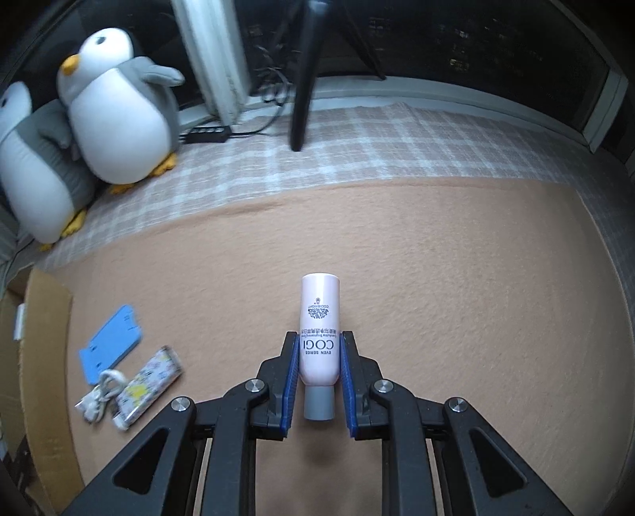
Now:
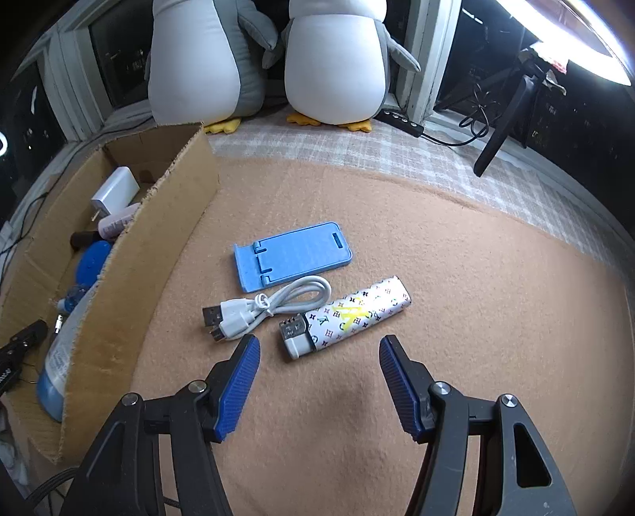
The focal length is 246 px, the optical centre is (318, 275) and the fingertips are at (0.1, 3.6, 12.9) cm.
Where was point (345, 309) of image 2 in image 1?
[133, 389]
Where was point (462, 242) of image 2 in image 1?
[247, 267]
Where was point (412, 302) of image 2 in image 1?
[183, 368]
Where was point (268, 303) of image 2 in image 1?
[98, 393]
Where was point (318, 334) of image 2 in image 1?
[125, 412]
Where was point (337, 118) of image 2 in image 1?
[139, 174]
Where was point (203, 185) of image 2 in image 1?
[53, 309]
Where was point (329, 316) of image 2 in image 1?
[127, 396]
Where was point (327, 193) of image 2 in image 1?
[125, 271]
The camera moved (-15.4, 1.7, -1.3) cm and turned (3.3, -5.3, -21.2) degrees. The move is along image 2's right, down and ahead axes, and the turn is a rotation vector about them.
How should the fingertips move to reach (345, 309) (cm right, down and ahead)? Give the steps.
In image 1: (133, 389)
Lens distortion: too large to triangulate
Depth by eye ≈ 14.2 cm
Right of the camera = (x − centre x) × depth / focal length = (345 − 318) × 14.2 / 246 = 1.6 cm
Down from the camera = (y − centre y) × depth / focal length = (309 − 275) × 14.2 / 246 = 2.0 cm
Offset = (right, down, depth) − fingertips = (1.6, 2.0, 14.2) − (0.1, 3.6, 12.9) = (1.5, -1.6, 1.3) cm
Between the fingers? no
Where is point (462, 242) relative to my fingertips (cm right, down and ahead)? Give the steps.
In image 1: (247, 267)
Lens distortion: too large to triangulate
Depth by eye ≈ 18.3 cm
Right of the camera ≈ 12.2 cm
Down from the camera ≈ -2.8 cm
Offset = (right, down, depth) − fingertips = (12.2, -2.8, 18.3) − (0.1, 3.6, 12.9) = (12.1, -6.4, 5.4) cm
Between the fingers? no
